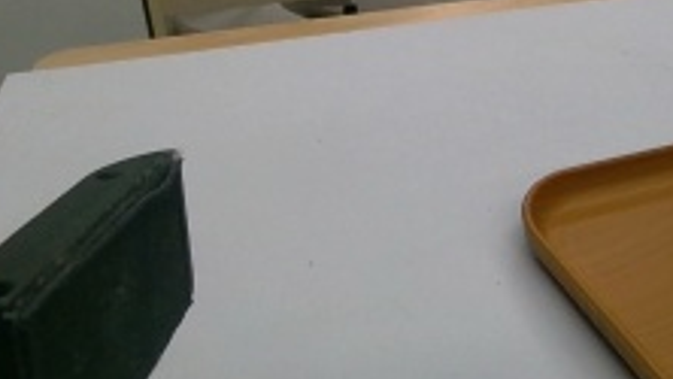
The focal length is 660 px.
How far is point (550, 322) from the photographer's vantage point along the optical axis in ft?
0.657

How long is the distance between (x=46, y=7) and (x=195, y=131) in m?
1.121

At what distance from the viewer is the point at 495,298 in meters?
0.212

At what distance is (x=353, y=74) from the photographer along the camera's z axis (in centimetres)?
37.2

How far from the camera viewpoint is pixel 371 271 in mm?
228

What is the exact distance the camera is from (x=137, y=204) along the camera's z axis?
0.273 feet

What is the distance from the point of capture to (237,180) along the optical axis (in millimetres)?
282

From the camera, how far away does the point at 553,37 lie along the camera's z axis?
15.95 inches

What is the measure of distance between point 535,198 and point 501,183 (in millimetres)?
32

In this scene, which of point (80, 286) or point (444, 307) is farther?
point (444, 307)

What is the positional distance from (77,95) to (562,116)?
0.256 m

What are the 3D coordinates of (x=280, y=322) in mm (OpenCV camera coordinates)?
(-17, 41, 210)

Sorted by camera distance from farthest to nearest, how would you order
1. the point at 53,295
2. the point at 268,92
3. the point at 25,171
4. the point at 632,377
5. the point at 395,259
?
1. the point at 268,92
2. the point at 25,171
3. the point at 395,259
4. the point at 632,377
5. the point at 53,295

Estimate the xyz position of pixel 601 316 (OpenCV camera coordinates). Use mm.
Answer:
(77, 37, 186)

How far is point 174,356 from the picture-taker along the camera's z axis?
7.98 inches

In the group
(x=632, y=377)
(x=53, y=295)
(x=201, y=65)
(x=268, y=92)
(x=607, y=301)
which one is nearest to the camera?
(x=53, y=295)

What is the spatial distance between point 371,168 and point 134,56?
0.250 meters

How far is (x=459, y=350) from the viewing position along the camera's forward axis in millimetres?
195

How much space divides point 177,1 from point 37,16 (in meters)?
0.262

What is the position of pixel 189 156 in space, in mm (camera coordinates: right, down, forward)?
(-65, -16, 303)

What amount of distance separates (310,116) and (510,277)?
14.7cm

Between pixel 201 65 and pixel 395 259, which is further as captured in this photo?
pixel 201 65

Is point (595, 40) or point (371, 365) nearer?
point (371, 365)
